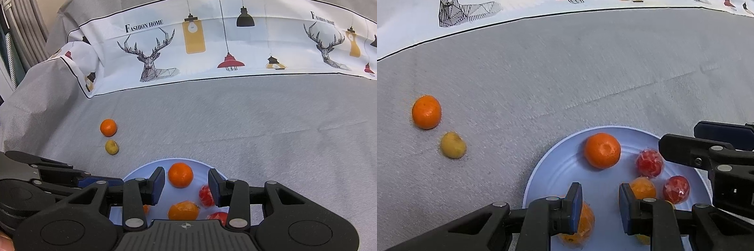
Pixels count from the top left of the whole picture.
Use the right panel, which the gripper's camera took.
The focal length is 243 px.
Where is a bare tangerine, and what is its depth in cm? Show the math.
Location: (602, 150)
Edge pixels: (585, 158), (619, 142)
Apparent size = sqrt((619 - 585)^2 + (158 - 142)^2) = 38 px
True size ≈ 3.9 cm
Distance from the camera = focal length * true size / apparent size = 243 * 3.9 / 38 = 24.9 cm
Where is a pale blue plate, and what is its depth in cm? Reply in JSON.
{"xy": [550, 173], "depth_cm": 23.5}
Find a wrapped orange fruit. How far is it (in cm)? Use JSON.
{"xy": [643, 187], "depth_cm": 23.0}
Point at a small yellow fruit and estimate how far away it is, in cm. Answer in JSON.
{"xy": [453, 144], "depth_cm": 21.5}
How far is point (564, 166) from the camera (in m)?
0.25
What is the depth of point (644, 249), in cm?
22.3
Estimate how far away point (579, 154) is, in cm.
26.0
